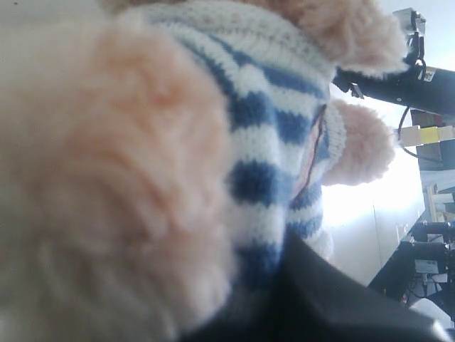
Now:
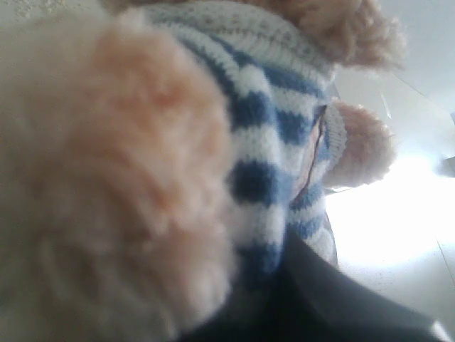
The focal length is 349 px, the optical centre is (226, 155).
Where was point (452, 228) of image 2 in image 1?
[386, 189]
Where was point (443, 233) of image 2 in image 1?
[378, 191]
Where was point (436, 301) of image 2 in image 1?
[360, 246]
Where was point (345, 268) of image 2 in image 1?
hidden
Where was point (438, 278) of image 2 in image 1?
[365, 228]
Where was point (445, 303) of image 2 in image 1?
[367, 250]
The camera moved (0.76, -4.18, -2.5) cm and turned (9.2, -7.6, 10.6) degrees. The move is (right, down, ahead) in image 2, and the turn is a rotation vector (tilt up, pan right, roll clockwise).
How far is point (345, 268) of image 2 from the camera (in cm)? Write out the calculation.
Same point in image 1: hidden, so can't triangulate
Depth ≈ 46.1 cm
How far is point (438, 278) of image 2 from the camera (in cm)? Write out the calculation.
Same point in image 1: (365, 228)
Lens distortion: small
With the camera's turn undone = (365, 228) rotated by (-9.2, 7.6, -10.6) degrees = (448, 261)
Shift in y = 261 - 278 = -17 px
Pixels from centre = 261 - 155 = 106 px
Depth = (focal length * move down - pixels from centre * move ahead) / shift = (349 * (-4.18) - 106 * (-2.5)) / (-17) = (-1458.82 - (-265)) / (-17) = -1193.82 / (-17) = 70.2 cm
